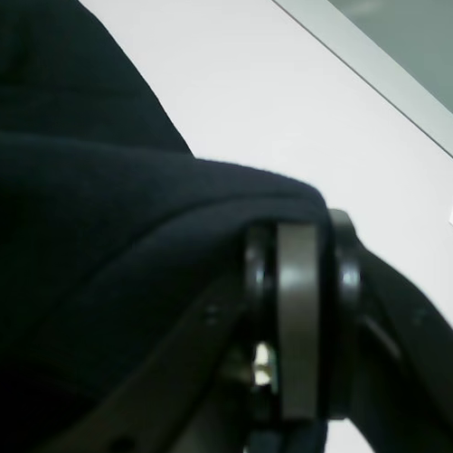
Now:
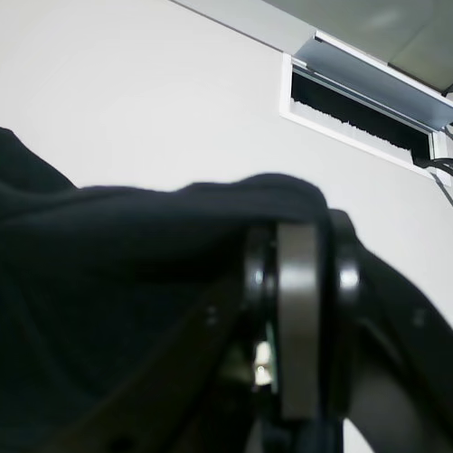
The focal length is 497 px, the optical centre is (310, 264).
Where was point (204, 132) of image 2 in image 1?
[386, 219]
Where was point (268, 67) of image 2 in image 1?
[445, 177]
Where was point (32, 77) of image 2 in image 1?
[271, 137]
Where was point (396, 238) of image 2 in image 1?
out of view
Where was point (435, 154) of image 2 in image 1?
out of view
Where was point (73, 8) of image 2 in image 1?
[314, 88]
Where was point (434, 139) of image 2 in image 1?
out of view
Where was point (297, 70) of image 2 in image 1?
out of view
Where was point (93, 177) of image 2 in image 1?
hidden
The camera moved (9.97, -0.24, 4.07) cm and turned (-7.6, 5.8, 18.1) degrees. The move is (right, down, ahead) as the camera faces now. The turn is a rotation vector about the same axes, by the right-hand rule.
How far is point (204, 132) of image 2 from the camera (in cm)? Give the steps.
Match in image 1: (386, 219)
Lens distortion: small
Corrected for the turn = (386, 219) rotated by (7.6, -5.8, -18.1) degrees = (309, 139)
Shift in x = 309 − 204 = 105 px
Pixels from centre = 309 − 310 = -1 px
Depth = (focal length × move right − pixels from centre × move ahead) / shift = (497 × 9.97 − (-1) × 4.07) / 105 = (4955.09 − (-4.07)) / 105 = 4959.16 / 105 = 47.2 cm
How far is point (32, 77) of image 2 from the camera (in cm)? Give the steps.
Match in image 1: (271, 137)
Lens distortion: small
Corrected for the turn = (271, 137) rotated by (7.6, -5.8, -18.1) degrees = (167, 90)
Shift in x = 167 − 32 = 135 px
Pixels from centre = 167 − 310 = -143 px
Depth = (focal length × move right − pixels from centre × move ahead) / shift = (497 × 9.97 − (-143) × 4.07) / 135 = (4955.09 − (-582.01)) / 135 = 5537.1 / 135 = 41.0 cm
